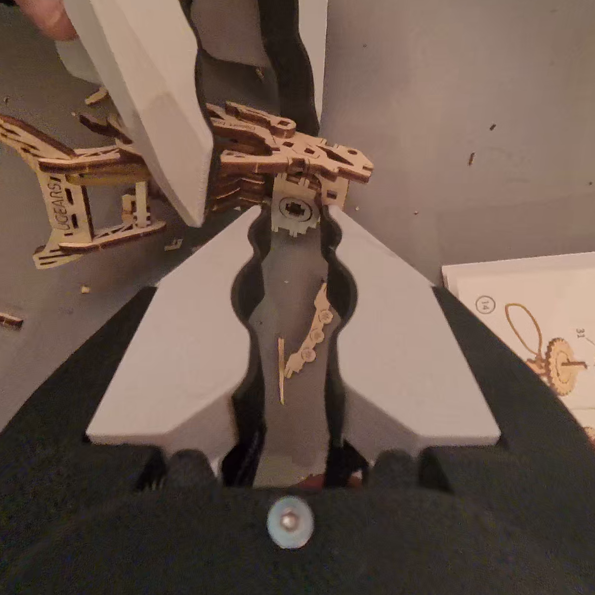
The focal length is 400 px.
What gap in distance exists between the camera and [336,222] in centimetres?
11.7

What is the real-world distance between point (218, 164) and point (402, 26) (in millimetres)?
107

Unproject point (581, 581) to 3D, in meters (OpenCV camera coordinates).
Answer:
(0.034, 0.034, 0.053)

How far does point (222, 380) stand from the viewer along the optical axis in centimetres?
7.4

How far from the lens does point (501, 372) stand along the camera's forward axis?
0.251ft

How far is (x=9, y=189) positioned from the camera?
179 millimetres

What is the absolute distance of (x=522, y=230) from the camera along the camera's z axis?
15.4 cm

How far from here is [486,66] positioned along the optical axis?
0.487ft

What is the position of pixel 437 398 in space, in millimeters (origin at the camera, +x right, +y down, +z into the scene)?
(24, 17, 72)

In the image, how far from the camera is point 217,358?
3.07 inches

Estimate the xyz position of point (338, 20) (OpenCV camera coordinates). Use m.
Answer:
(0.017, -0.117, 0.153)

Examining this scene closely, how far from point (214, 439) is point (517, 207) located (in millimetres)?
142

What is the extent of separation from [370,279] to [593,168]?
0.118 metres

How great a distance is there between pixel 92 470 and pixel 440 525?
0.159 ft

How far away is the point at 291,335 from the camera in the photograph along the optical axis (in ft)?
0.558

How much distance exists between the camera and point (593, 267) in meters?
0.143
